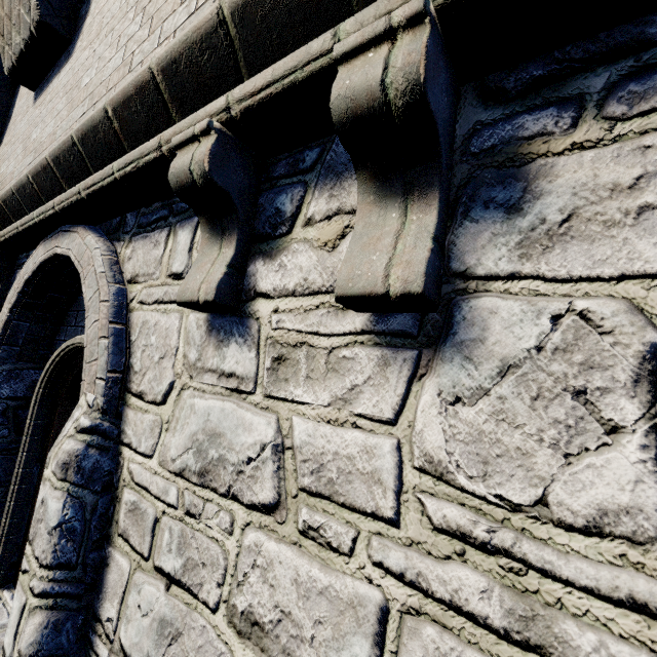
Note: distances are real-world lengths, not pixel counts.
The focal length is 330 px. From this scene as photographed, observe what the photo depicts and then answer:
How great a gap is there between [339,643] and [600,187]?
5.16ft

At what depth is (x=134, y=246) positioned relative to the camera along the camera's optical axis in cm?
251

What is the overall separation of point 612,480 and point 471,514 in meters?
0.34

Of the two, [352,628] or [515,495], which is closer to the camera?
[515,495]

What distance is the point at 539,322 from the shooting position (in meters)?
0.91

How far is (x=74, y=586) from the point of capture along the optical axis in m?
1.85

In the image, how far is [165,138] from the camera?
1.81 meters

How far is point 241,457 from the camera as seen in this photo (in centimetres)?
146

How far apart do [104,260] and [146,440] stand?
57.6 inches

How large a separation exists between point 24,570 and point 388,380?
245 centimetres

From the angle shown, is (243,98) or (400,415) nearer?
(400,415)

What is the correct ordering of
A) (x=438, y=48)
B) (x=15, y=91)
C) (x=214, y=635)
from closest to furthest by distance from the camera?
1. (x=438, y=48)
2. (x=214, y=635)
3. (x=15, y=91)

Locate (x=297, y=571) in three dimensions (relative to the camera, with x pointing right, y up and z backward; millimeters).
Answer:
(-114, -884, -1196)

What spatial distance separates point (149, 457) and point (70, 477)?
19.5 inches

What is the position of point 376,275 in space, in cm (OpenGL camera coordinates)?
(15, 17, -105)

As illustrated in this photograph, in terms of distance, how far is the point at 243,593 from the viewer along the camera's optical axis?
1.31 m

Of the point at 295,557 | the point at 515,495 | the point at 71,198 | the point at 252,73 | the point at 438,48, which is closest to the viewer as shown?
the point at 515,495

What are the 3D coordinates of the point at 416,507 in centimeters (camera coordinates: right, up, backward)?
(27, -55, -100)

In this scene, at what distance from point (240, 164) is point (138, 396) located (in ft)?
4.99

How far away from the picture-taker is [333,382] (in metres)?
1.26

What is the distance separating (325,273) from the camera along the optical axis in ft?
4.54

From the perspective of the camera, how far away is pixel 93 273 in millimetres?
2477

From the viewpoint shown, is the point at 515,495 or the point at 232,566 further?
the point at 232,566
